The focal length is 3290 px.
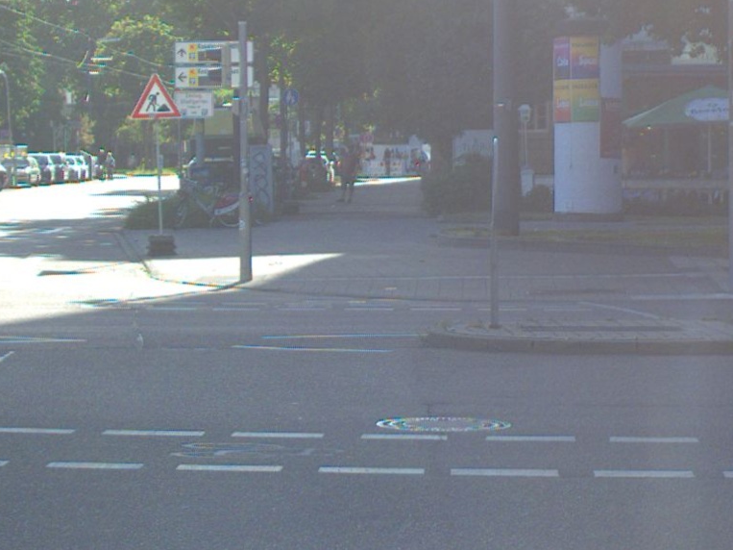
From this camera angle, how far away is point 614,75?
2603 inches

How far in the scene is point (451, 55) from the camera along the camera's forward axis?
72451mm

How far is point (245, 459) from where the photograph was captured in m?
17.0

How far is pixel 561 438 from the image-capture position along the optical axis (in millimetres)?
18287

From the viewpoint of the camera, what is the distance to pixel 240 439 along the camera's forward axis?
59.4ft
